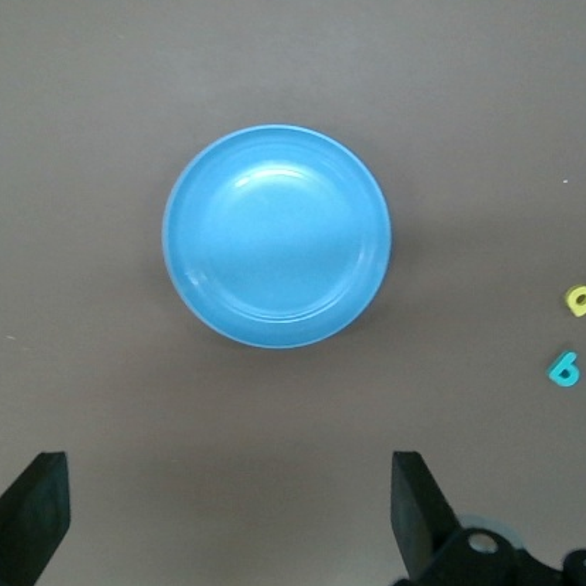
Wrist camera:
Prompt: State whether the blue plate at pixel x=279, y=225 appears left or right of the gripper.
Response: Going by the photo, right.

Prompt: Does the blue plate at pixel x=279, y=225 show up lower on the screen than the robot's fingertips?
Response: No.

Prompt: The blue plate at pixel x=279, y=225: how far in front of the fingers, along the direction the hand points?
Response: Close to 33.7 centimeters.

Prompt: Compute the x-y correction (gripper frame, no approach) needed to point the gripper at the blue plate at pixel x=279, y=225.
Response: Shift 2.2 centimeters to the right and 6.1 centimeters up.

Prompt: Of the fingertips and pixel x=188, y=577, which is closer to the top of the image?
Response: The fingertips are closer to the top edge than pixel x=188, y=577.

